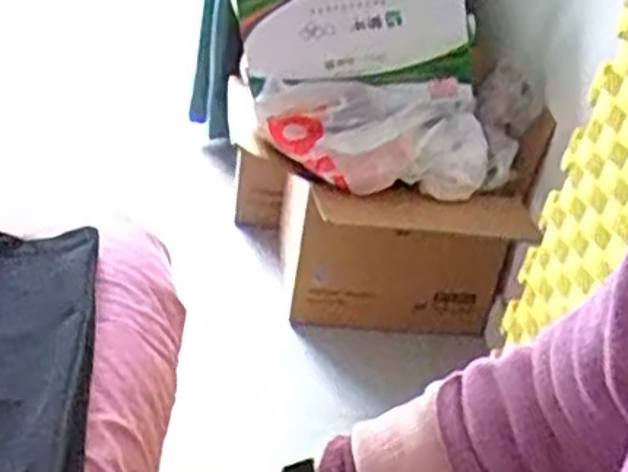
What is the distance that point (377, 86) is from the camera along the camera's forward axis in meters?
1.465

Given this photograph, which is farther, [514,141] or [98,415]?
[514,141]

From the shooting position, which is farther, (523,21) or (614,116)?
(523,21)

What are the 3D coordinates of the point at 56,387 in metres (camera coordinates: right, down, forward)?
(-0.187, 0.110, 0.662)

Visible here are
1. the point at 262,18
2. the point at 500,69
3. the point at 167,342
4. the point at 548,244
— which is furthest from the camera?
the point at 500,69

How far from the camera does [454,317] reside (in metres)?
1.666

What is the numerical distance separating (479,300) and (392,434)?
1227 mm

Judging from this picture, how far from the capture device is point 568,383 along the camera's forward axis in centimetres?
40.8

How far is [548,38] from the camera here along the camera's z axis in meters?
1.561

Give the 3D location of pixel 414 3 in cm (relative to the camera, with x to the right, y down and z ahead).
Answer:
(15.0, -35.0, 140.0)

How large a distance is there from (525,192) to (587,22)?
0.969 feet

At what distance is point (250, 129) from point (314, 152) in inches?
10.66

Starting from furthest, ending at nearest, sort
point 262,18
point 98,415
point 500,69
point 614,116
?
point 500,69 > point 262,18 > point 614,116 > point 98,415

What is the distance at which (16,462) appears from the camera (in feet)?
1.970

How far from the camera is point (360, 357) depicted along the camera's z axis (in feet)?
5.577

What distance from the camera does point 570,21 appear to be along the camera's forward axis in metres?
1.545

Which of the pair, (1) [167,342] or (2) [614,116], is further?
(2) [614,116]

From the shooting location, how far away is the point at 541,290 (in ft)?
3.571

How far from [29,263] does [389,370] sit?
1027mm

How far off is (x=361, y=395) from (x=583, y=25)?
30.12 inches

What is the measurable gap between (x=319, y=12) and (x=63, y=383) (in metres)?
0.878

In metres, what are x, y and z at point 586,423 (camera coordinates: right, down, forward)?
(0.117, 0.081, 0.405)

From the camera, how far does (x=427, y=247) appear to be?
1.591m
